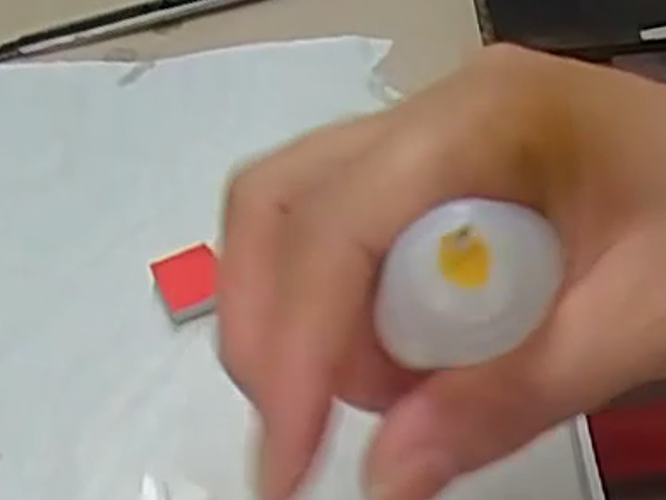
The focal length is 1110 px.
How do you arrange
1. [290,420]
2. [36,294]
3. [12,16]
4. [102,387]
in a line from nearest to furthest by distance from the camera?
[290,420] → [102,387] → [36,294] → [12,16]

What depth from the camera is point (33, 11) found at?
441 millimetres

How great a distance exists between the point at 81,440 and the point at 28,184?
0.347 ft

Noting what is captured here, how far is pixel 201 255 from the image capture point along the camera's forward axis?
31.9 centimetres

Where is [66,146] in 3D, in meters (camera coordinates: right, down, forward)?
(-0.087, -0.034, 0.366)

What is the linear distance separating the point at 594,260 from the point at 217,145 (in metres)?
0.205

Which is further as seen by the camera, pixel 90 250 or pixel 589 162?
pixel 90 250

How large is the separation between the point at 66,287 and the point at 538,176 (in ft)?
0.635

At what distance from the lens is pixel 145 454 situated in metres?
0.273

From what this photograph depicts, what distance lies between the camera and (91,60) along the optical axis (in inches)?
15.74

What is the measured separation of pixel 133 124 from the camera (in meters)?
0.371

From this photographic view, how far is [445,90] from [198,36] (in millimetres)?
249

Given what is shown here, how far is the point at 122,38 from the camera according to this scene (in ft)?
1.331

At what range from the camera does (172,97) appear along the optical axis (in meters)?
0.378

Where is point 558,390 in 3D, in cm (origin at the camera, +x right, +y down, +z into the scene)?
(3.4, 2.1, 16.8)

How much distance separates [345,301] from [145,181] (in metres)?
0.197

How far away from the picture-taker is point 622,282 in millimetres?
168

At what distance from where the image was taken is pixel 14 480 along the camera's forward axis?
277mm

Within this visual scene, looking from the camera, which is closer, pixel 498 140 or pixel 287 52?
pixel 498 140

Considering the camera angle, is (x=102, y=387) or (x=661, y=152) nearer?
(x=661, y=152)

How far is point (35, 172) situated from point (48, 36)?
7.4 centimetres

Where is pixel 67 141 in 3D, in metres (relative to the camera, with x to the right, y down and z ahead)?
(-0.086, -0.035, 0.367)

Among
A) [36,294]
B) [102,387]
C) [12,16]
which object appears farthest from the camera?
[12,16]
